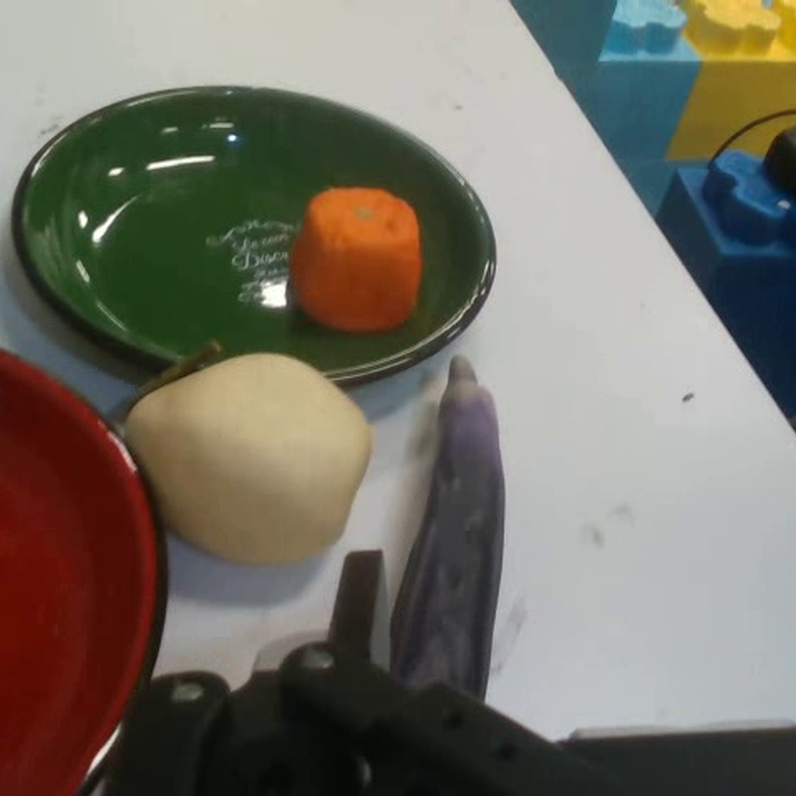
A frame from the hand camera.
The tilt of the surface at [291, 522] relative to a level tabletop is 76 degrees.
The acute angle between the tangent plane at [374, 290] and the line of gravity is 7 degrees.
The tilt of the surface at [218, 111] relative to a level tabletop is 46 degrees.
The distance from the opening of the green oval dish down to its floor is 3 centimeters.
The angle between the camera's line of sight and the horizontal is 46 degrees.
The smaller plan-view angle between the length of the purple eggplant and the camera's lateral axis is 80 degrees.
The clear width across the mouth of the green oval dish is 21 centimeters.
